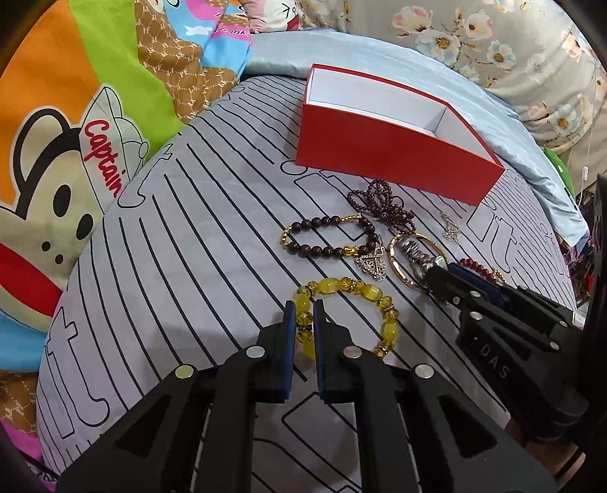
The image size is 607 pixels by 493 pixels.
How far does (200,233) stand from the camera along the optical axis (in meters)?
0.16

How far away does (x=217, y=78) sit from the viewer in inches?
12.32

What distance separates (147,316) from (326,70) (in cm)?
36.0

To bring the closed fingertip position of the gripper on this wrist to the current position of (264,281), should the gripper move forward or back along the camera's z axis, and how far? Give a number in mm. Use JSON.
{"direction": "forward", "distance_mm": 21}

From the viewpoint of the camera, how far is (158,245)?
15.1 centimetres

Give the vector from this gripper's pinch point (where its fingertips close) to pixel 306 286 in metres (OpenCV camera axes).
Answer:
(0.002, -0.009, 0.021)

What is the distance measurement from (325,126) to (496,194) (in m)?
0.29

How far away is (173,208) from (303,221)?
0.353 feet

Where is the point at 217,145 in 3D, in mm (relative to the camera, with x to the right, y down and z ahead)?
(-91, -108, 219)

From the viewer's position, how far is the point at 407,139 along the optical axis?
0.572 feet

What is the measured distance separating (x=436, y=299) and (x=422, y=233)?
6.3 centimetres

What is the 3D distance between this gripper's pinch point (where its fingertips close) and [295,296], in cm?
1.8

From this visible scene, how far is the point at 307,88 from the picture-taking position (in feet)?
0.63

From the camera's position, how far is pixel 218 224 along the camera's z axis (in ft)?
0.55

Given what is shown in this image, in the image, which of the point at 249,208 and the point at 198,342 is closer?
the point at 198,342

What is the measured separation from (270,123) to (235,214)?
0.15 metres

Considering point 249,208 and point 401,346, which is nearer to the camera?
point 401,346

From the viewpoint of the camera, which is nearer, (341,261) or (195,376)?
(195,376)

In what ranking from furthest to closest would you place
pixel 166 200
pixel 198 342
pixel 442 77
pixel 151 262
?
pixel 442 77, pixel 166 200, pixel 151 262, pixel 198 342

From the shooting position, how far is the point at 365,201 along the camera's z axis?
202mm

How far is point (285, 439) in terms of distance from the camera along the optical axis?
0.325 ft

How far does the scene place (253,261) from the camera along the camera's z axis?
0.16 meters

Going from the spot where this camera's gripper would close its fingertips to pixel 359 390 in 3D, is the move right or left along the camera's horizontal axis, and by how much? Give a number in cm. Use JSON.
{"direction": "right", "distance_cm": 1.7}

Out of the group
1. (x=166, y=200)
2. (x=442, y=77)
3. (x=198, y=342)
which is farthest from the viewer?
(x=442, y=77)

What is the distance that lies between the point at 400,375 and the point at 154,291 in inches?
5.96

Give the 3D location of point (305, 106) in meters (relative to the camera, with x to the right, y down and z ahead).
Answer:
(0.001, -0.112, 0.163)

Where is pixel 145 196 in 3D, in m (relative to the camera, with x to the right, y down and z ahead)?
(-0.143, -0.046, 0.174)
